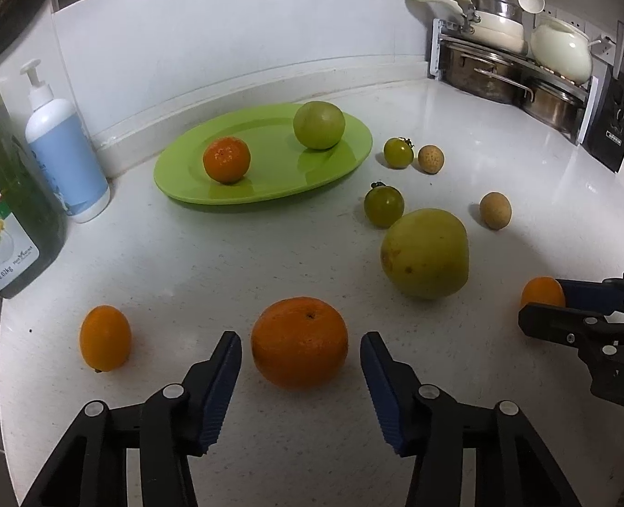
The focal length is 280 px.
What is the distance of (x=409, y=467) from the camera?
9.3cm

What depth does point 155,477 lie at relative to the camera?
39 millimetres

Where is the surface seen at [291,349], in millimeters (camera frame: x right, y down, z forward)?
(-8, 36, 103)

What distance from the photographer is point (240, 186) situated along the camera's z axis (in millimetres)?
222

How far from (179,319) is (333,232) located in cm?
11.6

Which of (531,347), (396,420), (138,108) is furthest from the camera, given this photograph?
(138,108)

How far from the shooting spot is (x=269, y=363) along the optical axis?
103 millimetres

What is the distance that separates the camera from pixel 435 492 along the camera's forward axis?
39 mm

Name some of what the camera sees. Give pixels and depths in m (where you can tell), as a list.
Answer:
- large orange (299,341): 0.104 m
- green apple (318,124): 0.242 m
- big yellow-green pear (425,253): 0.127 m
- knife block (612,127)
- green plate (267,183)
- pot rack (547,75)

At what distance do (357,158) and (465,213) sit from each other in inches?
4.01

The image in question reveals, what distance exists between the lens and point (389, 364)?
0.09 metres

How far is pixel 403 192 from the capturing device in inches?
8.92

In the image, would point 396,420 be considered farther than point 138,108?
No

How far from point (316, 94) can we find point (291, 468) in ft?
1.61

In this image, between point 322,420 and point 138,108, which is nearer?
point 322,420

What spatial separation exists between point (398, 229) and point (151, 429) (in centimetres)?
13.4

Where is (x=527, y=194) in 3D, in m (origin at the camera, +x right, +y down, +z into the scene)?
(0.227, -0.065, 0.230)

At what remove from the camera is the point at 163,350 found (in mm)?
138
